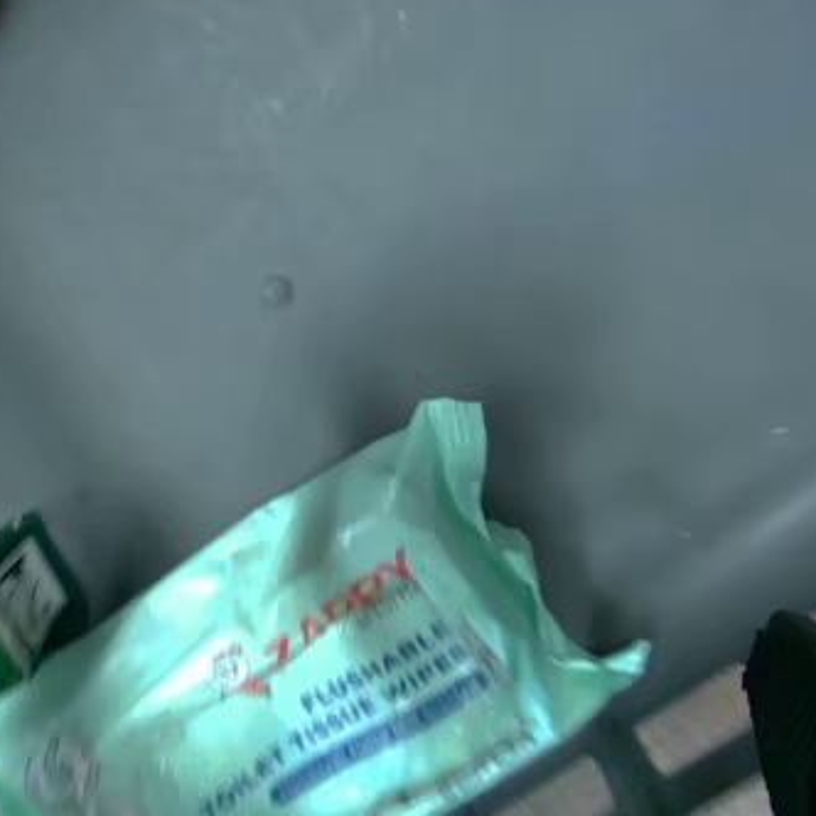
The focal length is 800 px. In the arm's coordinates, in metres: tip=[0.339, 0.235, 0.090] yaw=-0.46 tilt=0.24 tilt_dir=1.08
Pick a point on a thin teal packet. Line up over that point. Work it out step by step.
Thin teal packet: at (342, 669)
Going straight down, the gripper lands at: (351, 506)
Gap right in the picture ≈ -0.001 m
Gap up in the picture ≈ -0.032 m
Picture right, in the arm's axes = (cos(yaw), sin(yaw)) = (cos(-0.46), sin(-0.46)) = (0.896, -0.444)
Picture up, in the arm's axes = (-sin(yaw), cos(yaw)) = (0.444, 0.896)
Move = gap right × picture right + gap up × picture up = -0.001 × (0.896, -0.444) + (-0.032) × (0.444, 0.896) = (-0.015, -0.028) m
Target = tip + move = (0.339, 0.235) + (-0.015, -0.028) = (0.324, 0.207) m
Distance to move = √((-0.015)² + (-0.028)²) = 0.032 m
Lined up to begin with (within 0.02 m)? 0.032 ≥ 0.02, so no
